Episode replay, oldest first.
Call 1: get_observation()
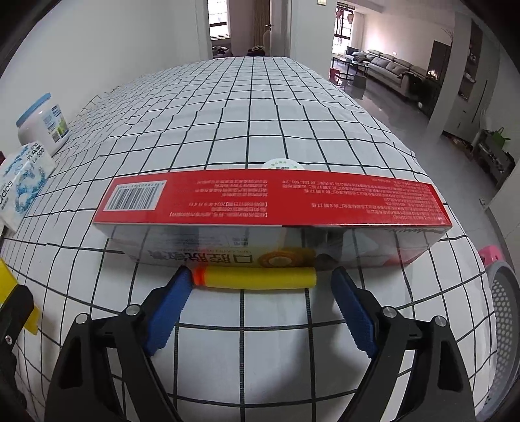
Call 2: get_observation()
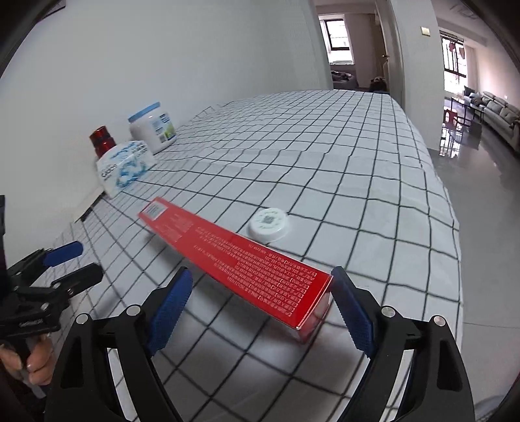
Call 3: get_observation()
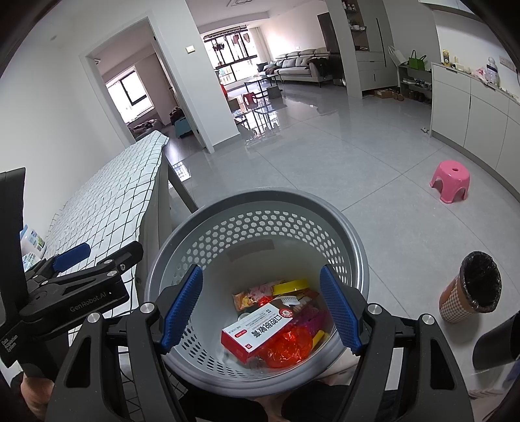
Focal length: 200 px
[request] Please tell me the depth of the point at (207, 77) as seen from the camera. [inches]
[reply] Around 66.7 inches.
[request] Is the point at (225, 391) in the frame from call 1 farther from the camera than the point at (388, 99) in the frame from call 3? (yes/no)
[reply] No.
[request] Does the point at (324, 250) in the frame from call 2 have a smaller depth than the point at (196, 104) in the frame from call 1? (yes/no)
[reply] Yes.
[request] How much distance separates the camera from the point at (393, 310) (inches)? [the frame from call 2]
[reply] Around 2.6 inches.
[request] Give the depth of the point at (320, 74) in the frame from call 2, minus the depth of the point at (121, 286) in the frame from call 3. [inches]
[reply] 55.8 inches.
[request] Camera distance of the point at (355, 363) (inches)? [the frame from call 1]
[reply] Around 3.3 inches.
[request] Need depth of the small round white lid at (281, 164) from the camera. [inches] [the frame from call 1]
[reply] Around 6.4 inches.
